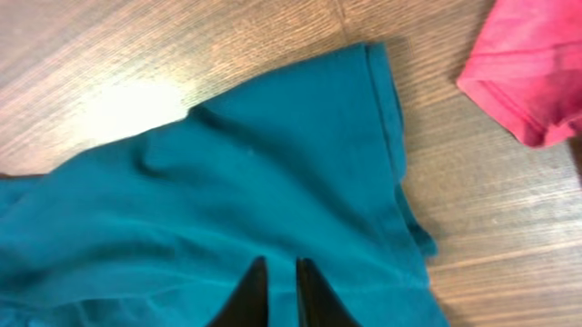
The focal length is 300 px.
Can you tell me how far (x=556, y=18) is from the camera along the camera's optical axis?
15.7 cm

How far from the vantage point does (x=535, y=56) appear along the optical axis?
165 millimetres

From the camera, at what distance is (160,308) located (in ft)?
0.956

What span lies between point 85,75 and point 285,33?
0.176m

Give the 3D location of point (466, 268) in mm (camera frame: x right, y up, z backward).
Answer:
(134, -79, -219)

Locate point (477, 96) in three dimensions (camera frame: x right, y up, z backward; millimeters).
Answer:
(119, 41, -183)

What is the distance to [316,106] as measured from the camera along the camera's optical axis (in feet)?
0.650

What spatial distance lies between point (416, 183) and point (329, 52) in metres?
0.110

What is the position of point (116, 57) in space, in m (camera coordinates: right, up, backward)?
(-0.137, 0.084, -0.234)

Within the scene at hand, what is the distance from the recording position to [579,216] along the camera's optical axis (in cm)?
19.1

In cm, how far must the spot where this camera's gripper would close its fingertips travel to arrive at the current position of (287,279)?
15.6

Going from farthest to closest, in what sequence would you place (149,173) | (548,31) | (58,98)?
(58,98) > (149,173) > (548,31)

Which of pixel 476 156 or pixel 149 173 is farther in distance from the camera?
pixel 149 173

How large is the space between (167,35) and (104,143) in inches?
4.56

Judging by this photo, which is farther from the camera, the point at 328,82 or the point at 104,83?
the point at 104,83

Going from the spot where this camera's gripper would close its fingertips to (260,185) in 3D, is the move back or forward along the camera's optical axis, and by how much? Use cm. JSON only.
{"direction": "forward", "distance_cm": 12.3}

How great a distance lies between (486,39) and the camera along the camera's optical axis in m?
0.169

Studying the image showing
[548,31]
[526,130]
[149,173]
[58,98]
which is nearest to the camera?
[548,31]

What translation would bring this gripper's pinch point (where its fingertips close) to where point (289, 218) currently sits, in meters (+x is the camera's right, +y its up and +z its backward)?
(0.001, -0.007, -0.125)

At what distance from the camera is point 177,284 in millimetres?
272

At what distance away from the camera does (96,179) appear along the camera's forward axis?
249mm

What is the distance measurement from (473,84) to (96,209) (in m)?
0.310

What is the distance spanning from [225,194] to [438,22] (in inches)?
7.28

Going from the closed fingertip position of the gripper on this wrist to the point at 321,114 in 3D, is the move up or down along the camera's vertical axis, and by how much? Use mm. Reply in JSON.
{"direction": "up", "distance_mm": 67}

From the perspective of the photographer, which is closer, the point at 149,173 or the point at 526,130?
the point at 526,130

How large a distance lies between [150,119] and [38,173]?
0.151 meters

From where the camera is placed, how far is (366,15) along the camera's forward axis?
18.5 centimetres
